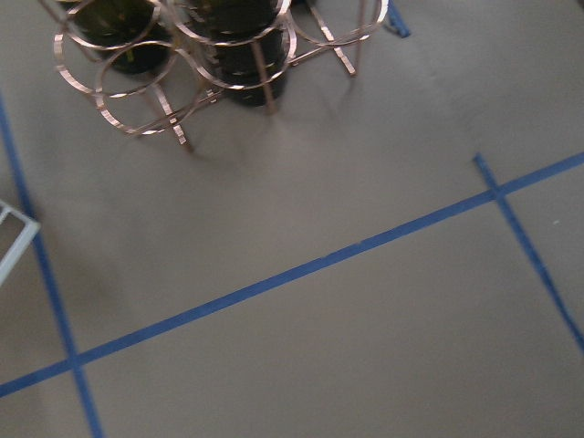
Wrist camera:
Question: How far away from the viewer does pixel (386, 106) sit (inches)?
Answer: That's 15.9 in.

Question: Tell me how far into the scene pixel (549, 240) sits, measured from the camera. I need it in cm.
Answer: 37.0 cm from the camera.

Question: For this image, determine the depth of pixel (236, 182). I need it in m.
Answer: About 0.393 m from the camera.

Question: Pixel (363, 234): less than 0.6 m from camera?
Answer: yes

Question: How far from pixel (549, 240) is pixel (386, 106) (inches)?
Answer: ~7.4 in

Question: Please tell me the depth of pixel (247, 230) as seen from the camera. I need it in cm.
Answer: Estimated at 38.3 cm.

